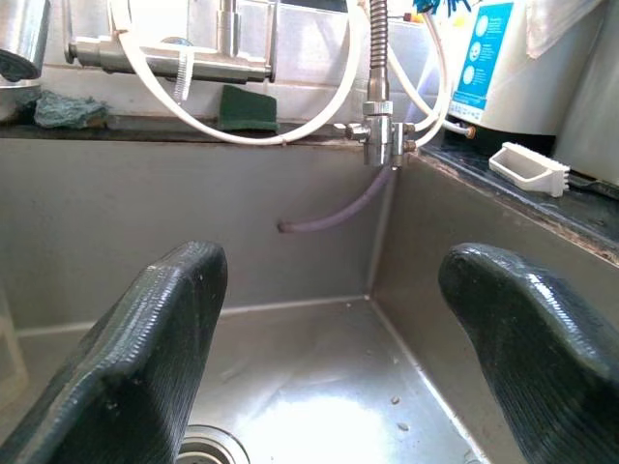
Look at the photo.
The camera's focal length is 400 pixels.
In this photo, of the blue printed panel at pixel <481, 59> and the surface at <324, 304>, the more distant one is the surface at <324, 304>.
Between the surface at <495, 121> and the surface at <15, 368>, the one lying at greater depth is the surface at <495, 121>.
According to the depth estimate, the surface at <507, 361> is 76 millimetres from the camera.
